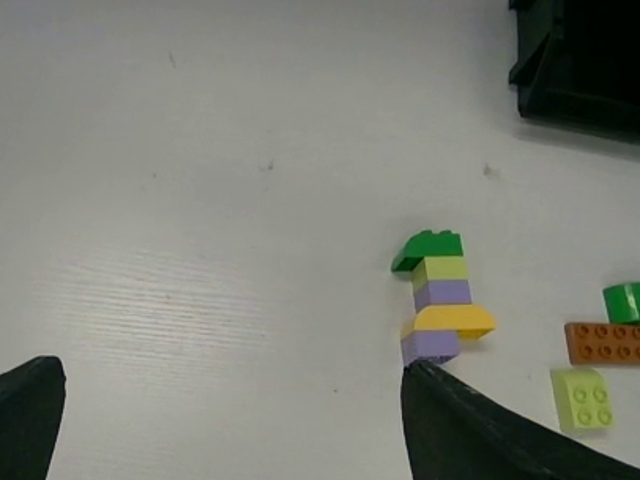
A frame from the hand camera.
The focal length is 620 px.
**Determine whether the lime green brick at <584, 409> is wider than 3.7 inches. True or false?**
False.

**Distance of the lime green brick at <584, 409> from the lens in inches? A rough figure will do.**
Approximately 18 inches.

